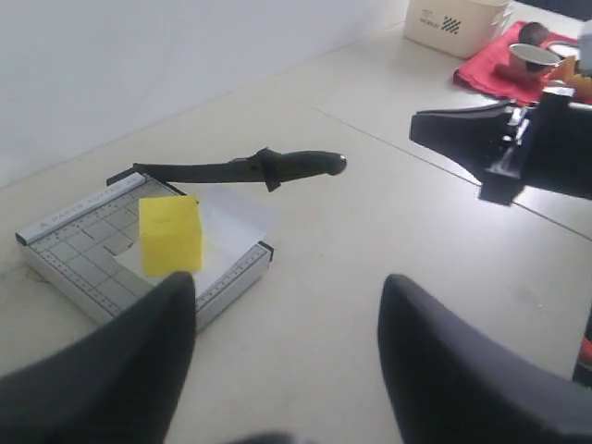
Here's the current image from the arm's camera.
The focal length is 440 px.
the cube horizontal side vs hand: left
jaw tips to the handle forward along the tool axis: 318 mm
the handle left/right from fingers: 25 mm right
the cube z distance from camera: 455 mm
